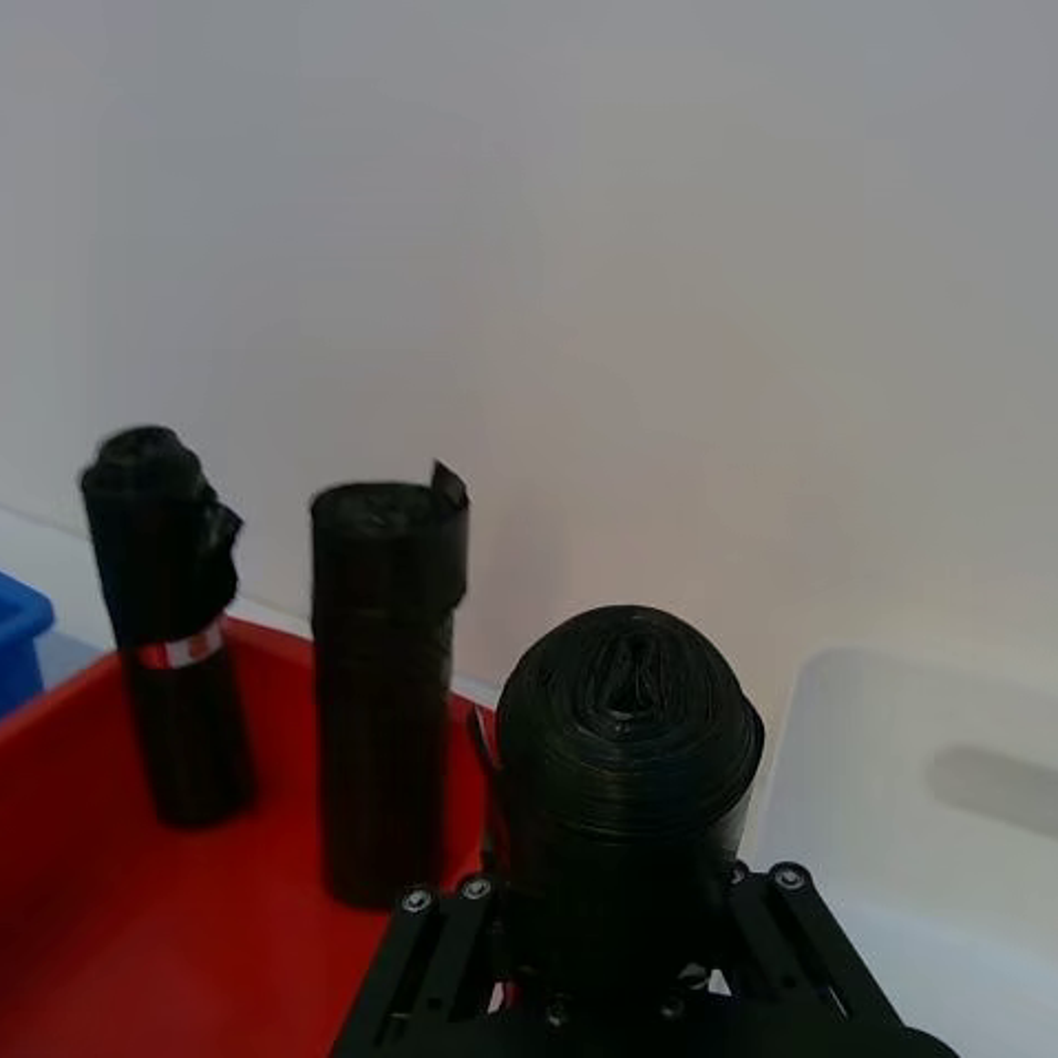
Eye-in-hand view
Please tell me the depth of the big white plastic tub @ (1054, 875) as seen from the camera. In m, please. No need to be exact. Somewhere near 0.31 m.
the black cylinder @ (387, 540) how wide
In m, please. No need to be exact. 0.04 m
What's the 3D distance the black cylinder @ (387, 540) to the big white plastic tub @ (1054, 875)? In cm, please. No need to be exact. Close to 27 cm.
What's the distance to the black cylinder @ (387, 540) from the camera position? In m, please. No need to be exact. Roughly 0.25 m from the viewpoint.
